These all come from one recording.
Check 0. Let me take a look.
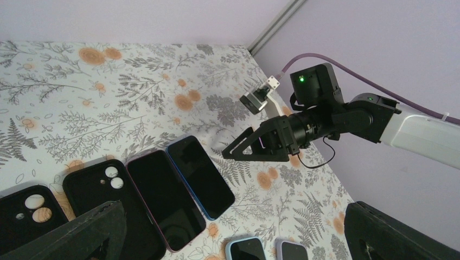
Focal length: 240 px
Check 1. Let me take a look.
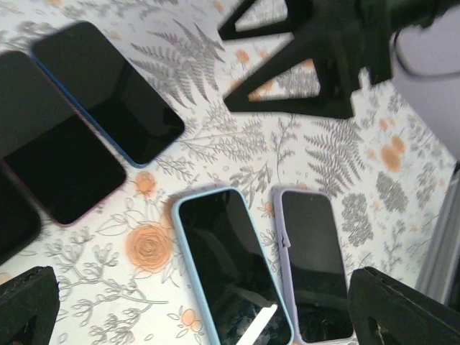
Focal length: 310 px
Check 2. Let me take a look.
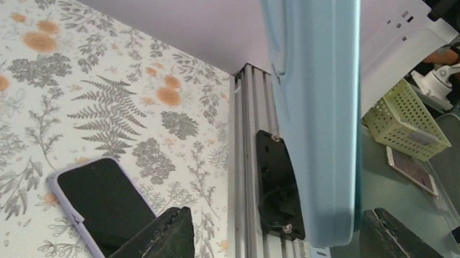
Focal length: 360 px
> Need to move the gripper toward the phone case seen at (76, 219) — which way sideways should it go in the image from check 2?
left
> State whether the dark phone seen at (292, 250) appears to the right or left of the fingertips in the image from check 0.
right
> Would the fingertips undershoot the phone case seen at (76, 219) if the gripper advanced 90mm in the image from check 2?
yes
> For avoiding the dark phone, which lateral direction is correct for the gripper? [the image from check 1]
right
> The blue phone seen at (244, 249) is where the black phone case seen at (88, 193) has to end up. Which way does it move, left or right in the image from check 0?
right
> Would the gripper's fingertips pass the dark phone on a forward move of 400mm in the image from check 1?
yes
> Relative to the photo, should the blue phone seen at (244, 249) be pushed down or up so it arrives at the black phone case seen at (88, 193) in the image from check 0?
up
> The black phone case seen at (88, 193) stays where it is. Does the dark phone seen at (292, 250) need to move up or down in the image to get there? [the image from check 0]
up
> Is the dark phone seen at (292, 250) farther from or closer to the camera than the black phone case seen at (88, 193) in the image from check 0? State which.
farther
